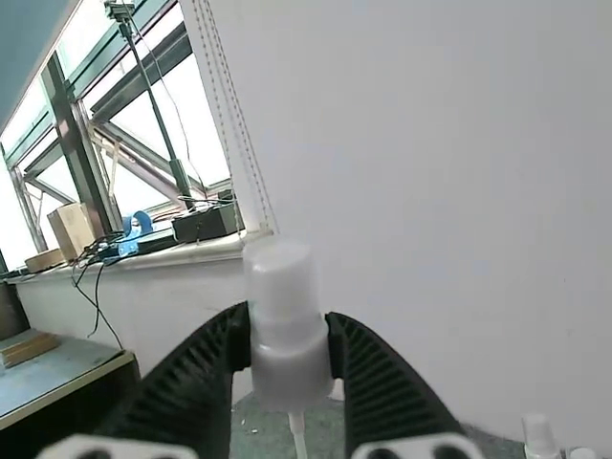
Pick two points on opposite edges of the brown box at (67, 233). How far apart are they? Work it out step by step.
True span ≈ 12.7 cm
Opposite edges: (55, 238), (90, 224)
Apparent span = √((90 - 55)² + (238 - 224)²) = 38 px
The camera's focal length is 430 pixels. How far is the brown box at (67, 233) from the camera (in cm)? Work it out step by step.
Depth = focal length × true span / apparent span = 430 × 12.7 / 38 = 143.7 cm
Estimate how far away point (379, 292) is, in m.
0.579
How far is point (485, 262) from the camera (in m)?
0.472
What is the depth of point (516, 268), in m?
0.450
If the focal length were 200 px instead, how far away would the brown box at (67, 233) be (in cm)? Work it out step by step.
Depth = focal length × true span / apparent span = 200 × 12.7 / 38 = 66.8 cm
